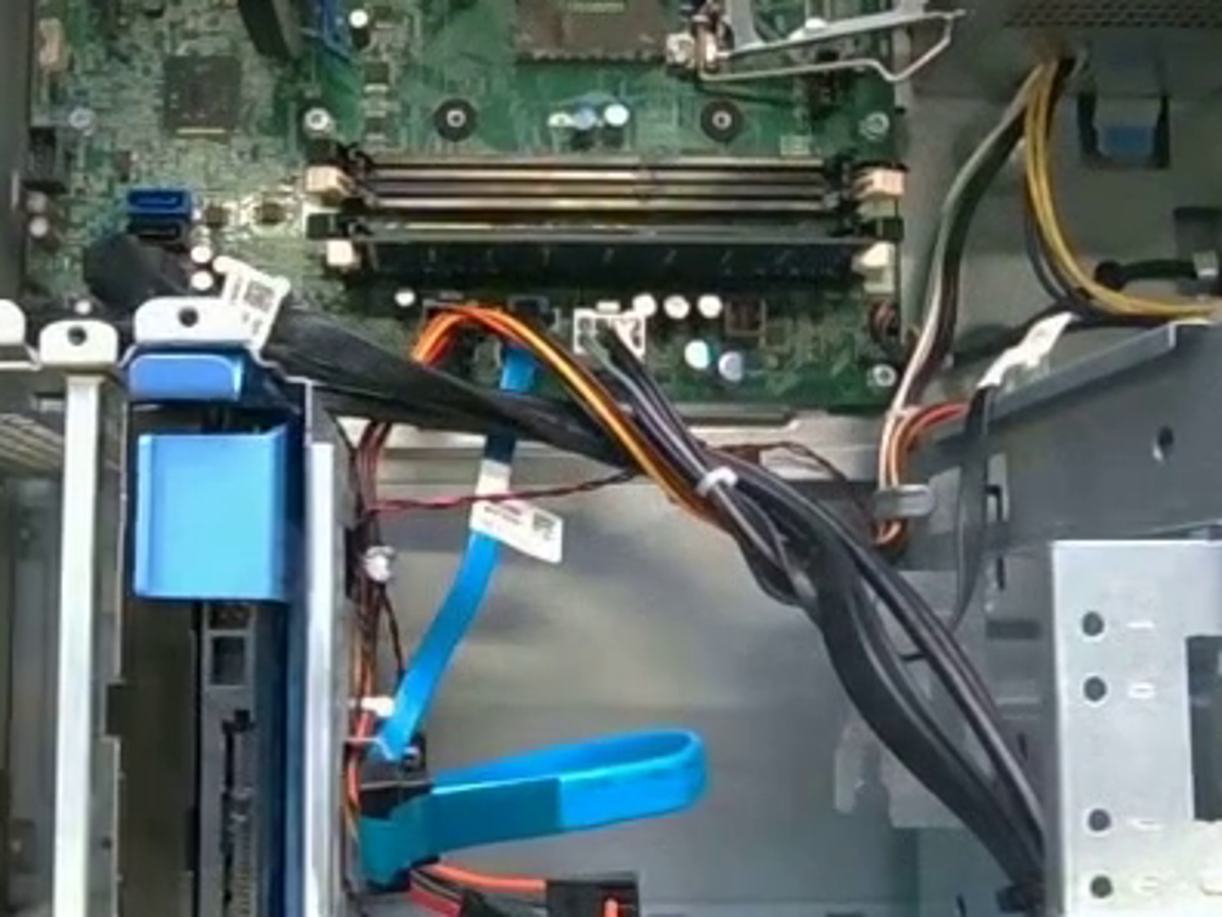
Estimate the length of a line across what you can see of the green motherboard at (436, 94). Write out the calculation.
True size ≈ 24.1 cm
Edge pixels: (35, 94), (893, 94)
Apparent size = 893 - 35 = 858 px
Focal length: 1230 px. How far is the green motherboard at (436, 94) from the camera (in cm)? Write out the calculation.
Depth = focal length · true size / apparent size = 1230 · 24.1 / 858 = 34.5 cm
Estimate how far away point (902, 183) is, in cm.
35.1
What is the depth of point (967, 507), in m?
0.272
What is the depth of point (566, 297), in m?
0.330
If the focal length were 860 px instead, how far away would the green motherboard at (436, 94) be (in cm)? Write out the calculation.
Depth = focal length · true size / apparent size = 860 · 24.1 / 858 = 24.2 cm
